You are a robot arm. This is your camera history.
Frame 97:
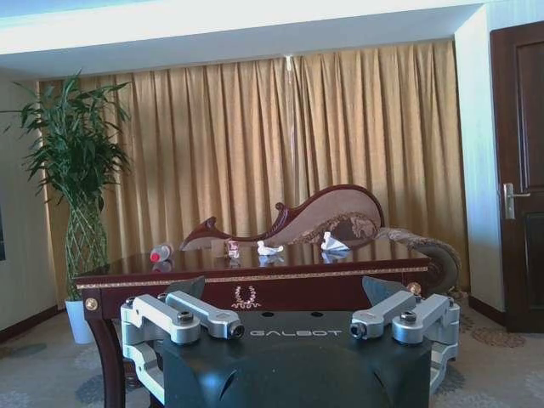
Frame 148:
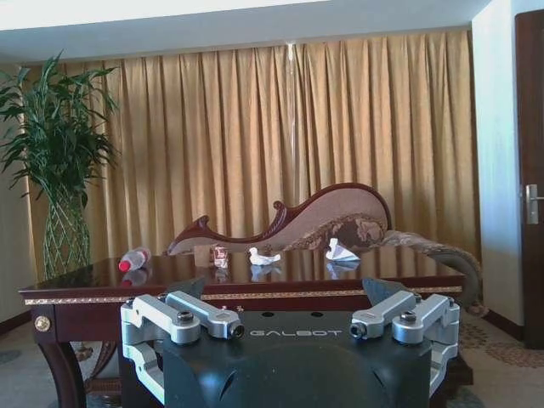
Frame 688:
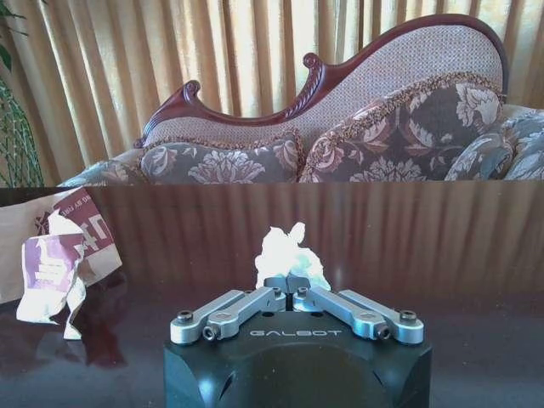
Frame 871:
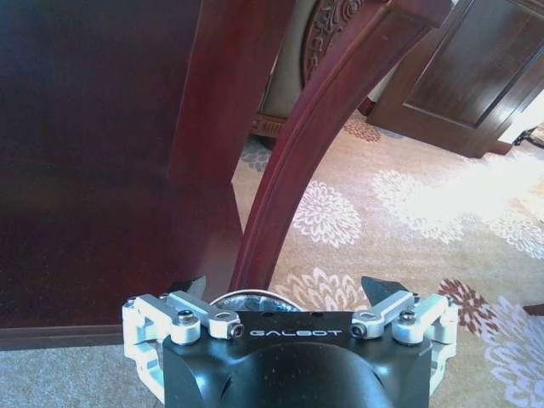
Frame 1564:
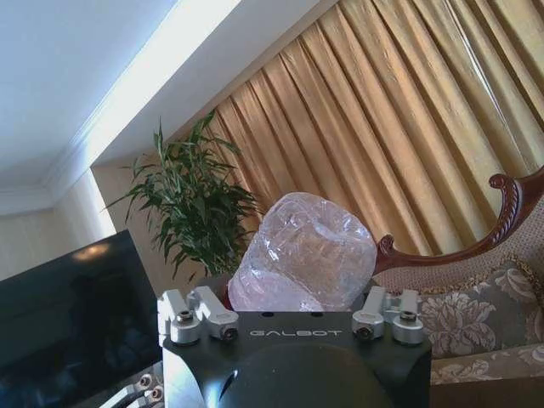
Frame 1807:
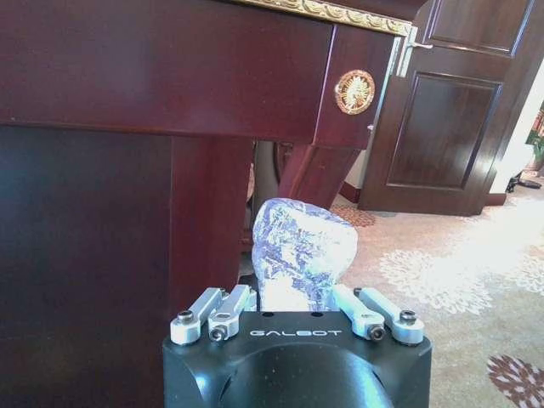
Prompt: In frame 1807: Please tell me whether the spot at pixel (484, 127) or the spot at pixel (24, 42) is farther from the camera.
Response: The spot at pixel (484, 127) is deeper.

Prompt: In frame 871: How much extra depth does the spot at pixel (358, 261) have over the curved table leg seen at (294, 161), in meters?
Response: 0.55 m more distance.

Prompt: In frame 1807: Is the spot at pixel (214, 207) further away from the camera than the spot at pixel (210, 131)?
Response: yes

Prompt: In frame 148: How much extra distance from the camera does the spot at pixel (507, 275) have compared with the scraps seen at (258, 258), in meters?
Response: The gap is 1.16 m.

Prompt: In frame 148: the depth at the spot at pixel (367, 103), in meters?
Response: Somewhere near 2.96 m.

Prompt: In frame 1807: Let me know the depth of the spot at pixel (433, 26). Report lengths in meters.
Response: About 1.66 m.

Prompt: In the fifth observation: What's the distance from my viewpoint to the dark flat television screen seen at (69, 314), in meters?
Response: I'd say 2.09 m.

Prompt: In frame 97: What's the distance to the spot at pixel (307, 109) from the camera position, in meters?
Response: It's about 3.21 m away.

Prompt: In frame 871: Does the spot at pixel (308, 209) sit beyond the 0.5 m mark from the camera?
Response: yes

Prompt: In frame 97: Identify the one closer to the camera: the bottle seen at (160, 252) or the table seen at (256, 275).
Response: The table, it seems.

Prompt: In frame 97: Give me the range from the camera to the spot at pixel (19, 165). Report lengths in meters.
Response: I'd estimate 3.03 m.

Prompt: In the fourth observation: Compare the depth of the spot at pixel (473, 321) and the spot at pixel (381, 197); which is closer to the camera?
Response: The spot at pixel (473, 321) is nearer the lens.

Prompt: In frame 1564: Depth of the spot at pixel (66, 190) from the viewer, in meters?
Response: That's 2.91 m.

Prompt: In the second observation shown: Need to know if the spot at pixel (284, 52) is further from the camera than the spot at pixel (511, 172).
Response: yes

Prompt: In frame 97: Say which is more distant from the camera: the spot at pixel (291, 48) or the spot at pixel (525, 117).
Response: That would be the spot at pixel (291, 48).

